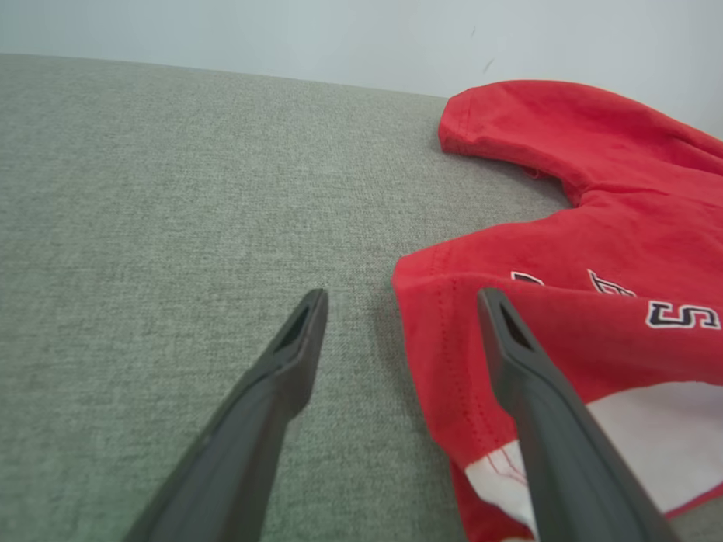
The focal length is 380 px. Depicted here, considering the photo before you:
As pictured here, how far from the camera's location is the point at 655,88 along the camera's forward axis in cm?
52.5

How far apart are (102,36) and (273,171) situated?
38.0 centimetres

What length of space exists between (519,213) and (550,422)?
14.8cm

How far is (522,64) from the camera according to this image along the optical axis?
484 mm

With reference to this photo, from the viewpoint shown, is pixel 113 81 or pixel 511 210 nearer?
pixel 511 210

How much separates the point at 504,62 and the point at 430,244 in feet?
1.45

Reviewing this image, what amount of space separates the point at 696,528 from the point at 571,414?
0.325 ft

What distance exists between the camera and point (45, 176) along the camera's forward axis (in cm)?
16.3

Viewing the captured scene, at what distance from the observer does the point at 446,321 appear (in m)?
0.12

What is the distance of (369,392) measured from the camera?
0.388 ft

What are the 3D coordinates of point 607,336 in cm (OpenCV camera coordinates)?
(7.5, 2.0, 10.9)

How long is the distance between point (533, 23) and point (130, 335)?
55.0 centimetres

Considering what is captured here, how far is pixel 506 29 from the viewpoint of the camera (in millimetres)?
452

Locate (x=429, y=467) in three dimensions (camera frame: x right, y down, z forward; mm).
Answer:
(19, 56, 107)

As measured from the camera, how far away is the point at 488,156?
22.1 cm

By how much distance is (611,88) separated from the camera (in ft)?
1.70

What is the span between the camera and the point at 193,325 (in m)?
0.12

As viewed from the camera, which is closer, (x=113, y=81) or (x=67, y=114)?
(x=67, y=114)

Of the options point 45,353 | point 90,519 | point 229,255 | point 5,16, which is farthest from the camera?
point 5,16

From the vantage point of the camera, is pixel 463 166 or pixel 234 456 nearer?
pixel 234 456

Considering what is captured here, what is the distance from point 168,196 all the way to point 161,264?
0.130 ft

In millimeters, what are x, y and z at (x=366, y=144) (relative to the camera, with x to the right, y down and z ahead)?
(3, -73, 219)

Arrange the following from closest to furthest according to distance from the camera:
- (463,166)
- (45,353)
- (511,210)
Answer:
(45,353) < (511,210) < (463,166)
